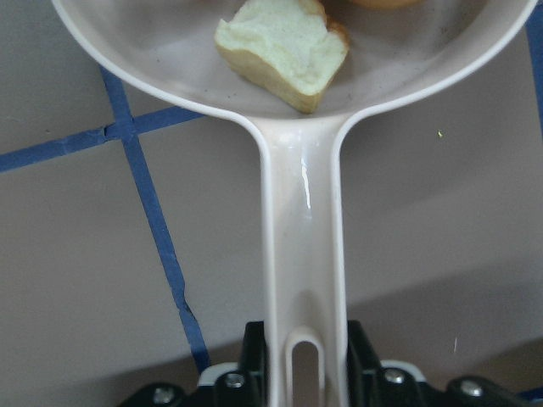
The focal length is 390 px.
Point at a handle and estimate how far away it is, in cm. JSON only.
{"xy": [304, 279], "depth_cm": 15.5}
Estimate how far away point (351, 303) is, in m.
0.245
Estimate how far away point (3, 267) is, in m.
0.247
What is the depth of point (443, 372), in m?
0.252
